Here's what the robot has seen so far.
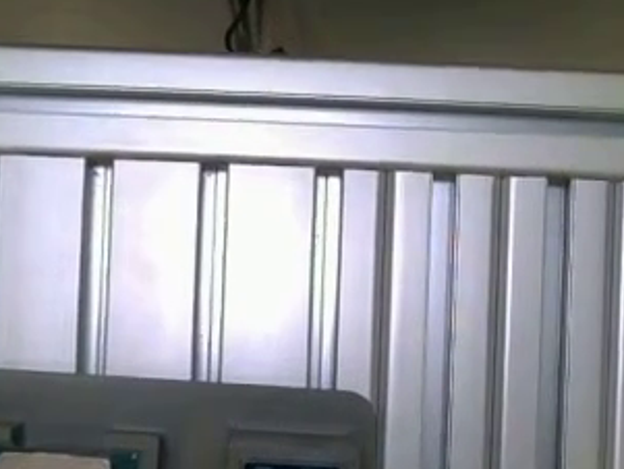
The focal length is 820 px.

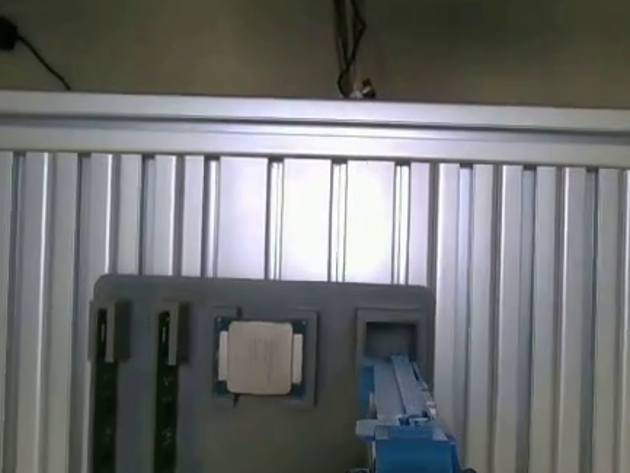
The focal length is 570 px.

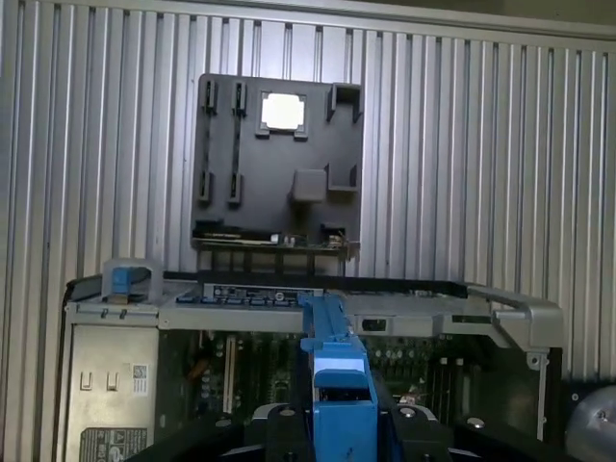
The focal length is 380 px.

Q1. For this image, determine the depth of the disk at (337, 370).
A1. About 0.115 metres.

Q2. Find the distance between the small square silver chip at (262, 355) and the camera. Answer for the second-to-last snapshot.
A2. About 0.332 metres.

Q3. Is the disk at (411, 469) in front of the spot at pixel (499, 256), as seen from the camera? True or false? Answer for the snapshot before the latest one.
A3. True.

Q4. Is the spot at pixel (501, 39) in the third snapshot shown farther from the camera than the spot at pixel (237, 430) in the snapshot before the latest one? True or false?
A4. True.

